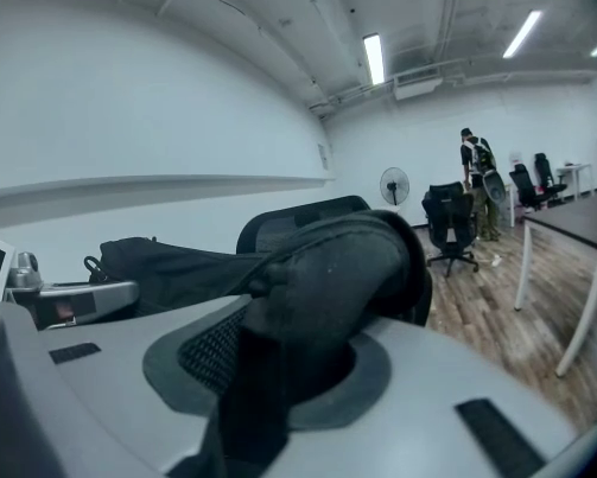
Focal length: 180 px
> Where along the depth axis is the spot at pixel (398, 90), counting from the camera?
2.53 metres
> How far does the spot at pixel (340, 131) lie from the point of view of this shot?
3.55 metres
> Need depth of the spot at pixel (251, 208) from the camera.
1.66 metres
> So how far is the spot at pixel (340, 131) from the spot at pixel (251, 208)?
3.15 metres
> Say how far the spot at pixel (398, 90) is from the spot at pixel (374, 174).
1.74 metres
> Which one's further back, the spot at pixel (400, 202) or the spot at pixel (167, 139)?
the spot at pixel (400, 202)
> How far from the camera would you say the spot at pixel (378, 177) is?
3.53 metres
